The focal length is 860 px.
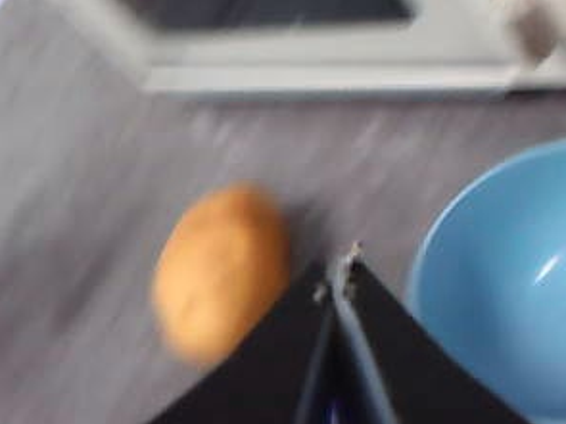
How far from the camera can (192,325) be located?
0.42 metres

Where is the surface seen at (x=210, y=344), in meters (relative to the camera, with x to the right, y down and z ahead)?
(-0.034, 0.062, 0.423)

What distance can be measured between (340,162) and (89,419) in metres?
0.20

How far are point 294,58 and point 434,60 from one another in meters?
0.10

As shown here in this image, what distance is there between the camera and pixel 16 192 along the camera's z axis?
2.249 feet

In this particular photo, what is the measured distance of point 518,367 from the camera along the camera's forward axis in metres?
0.36

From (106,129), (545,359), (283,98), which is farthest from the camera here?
(106,129)

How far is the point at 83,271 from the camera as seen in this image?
573 millimetres

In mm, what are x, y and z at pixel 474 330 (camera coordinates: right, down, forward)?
(80, 49, 362)

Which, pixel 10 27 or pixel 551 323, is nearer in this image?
pixel 551 323

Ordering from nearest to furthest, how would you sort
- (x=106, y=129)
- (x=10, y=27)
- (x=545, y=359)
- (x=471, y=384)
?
(x=471, y=384)
(x=545, y=359)
(x=106, y=129)
(x=10, y=27)

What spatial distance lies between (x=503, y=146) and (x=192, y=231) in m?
0.16

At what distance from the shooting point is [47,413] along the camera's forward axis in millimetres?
511

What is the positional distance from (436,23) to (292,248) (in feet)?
0.49

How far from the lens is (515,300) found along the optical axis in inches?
14.57

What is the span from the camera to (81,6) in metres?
0.57

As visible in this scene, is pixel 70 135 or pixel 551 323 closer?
pixel 551 323

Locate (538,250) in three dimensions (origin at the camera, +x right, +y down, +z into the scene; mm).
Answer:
(109, 17, 369)

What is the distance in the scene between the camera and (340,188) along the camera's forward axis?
485mm

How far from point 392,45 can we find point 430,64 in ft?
0.07

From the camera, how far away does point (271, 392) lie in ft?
0.30

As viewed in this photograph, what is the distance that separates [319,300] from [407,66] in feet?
1.16
